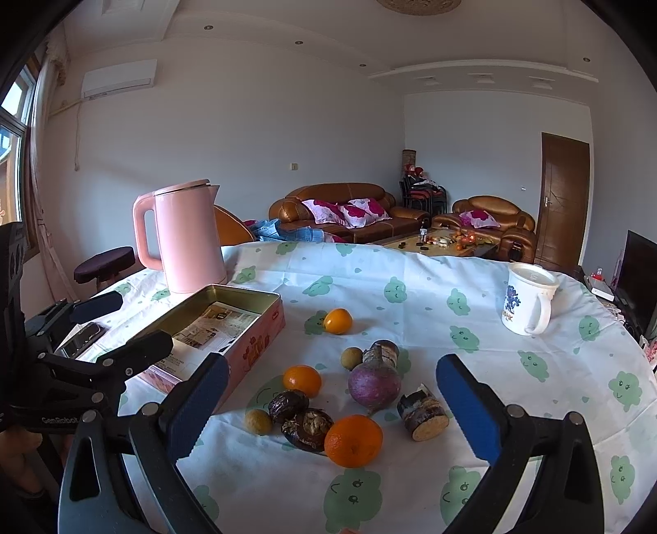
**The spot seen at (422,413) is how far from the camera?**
19 cm.

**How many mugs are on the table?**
Just one

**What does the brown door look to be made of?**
It seems to be made of wood.

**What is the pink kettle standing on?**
A table with a patterned white cloth

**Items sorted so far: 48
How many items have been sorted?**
48 items

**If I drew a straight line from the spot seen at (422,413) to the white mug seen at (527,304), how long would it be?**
Best guess: 26 cm.

